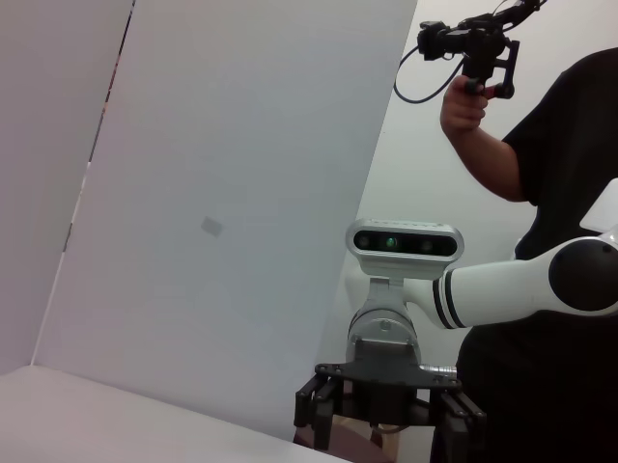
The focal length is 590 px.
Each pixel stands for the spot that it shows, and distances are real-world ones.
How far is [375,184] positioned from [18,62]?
1.632 meters

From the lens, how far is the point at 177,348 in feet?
2.781

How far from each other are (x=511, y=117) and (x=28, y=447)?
1777 mm

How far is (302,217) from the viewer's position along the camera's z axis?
0.842m

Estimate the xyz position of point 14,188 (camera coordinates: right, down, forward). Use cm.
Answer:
(-33.4, -5.3, 69.1)

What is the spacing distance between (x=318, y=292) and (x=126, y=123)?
369 millimetres

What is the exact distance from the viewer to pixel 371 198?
2156mm

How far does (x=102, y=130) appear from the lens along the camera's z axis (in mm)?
854

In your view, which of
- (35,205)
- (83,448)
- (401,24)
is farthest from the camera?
(401,24)

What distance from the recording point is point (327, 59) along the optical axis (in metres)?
0.840

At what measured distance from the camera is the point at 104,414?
745 millimetres

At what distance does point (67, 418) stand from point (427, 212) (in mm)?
1648

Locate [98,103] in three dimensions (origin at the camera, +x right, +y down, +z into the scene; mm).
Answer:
(-288, -185, 838)

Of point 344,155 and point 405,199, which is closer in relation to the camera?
point 344,155

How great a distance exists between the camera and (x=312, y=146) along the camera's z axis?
2.758 feet

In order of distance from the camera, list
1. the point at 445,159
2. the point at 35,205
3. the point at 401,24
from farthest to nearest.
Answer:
the point at 445,159 > the point at 401,24 > the point at 35,205

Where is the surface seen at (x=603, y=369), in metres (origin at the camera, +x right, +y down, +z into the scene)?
(0.391, 0.177, 0.774)

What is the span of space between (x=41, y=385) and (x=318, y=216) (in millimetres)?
434

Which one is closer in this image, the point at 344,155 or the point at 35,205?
the point at 35,205

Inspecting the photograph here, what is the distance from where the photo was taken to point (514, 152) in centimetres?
98.5

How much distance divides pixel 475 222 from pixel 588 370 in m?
1.399

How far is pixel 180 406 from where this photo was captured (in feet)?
2.766

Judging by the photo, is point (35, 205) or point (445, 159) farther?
point (445, 159)
